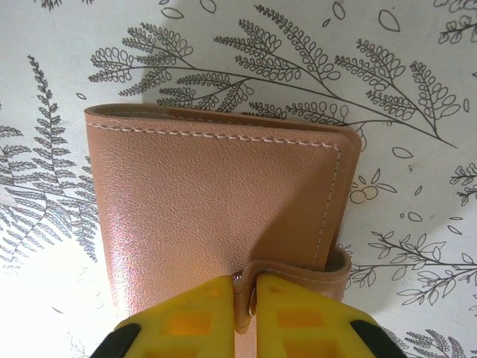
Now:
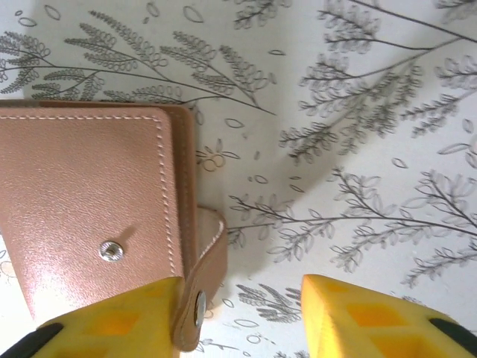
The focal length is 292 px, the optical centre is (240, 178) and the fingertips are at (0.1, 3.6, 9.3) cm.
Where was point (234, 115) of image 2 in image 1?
[405, 144]
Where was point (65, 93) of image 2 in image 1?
[200, 101]
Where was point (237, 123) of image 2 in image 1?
[406, 153]
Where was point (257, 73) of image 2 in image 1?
[449, 97]
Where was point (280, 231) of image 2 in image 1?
[419, 273]
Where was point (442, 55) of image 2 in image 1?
out of view
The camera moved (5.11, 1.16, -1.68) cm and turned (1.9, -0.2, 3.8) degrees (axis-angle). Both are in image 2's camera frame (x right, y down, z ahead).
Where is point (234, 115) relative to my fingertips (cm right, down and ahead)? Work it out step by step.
Same point in image 1: (405, 144)
Lens distortion: small
Without the rotation = (405, 144) rotated by (-1.9, 0.2, -3.8) degrees = (403, 143)
Parallax in x = 403 - 234 = 169 px
Pixels from centre = 403 - 240 = 163 px
Depth = (focal length * move right - pixels from centre * move ahead) / parallax = (292 * 5.11 - 163 * (-1.68)) / 169 = (1492.12 - (-273.84)) / 169 = 1765.96 / 169 = 10.4 cm
Right of the camera = (x - centre x) * depth / focal length = (234 - 240) * 10.4 / 292 = -0.2 cm
Down from the camera = (y - centre y) * depth / focal length = (115 - 178) * 10.4 / 292 = -2.2 cm
Offset = (right, down, depth) - fingertips = (-0.2, -2.2, 10.4) - (0.1, 3.6, 9.3) = (-0.3, -5.8, 1.1) cm
If I closed now, would that point be between the fingertips? no
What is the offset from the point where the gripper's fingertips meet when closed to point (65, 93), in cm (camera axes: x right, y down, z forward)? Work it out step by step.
Same point in image 1: (200, 101)
Lens distortion: small
Without the rotation = (200, 101) rotated by (-1.9, 0.2, -3.8) degrees = (197, 114)
Parallax in x = 197 - 65 = 132 px
Pixels from centre = 197 - 240 = -43 px
Depth = (focal length * move right - pixels from centre * move ahead) / parallax = (292 * 5.11 - (-43) * (-1.68)) / 132 = (1492.12 - 72.24) / 132 = 1419.88 / 132 = 10.8 cm
Right of the camera = (x - centre x) * depth / focal length = (65 - 240) * 10.8 / 292 = -6.5 cm
Down from the camera = (y - centre y) * depth / focal length = (93 - 178) * 10.8 / 292 = -3.1 cm
Offset = (right, down, depth) - fingertips = (-6.5, -3.1, 10.8) - (0.1, 3.6, 9.3) = (-6.6, -6.7, 1.5) cm
If I closed now, would that point be between the fingertips? no
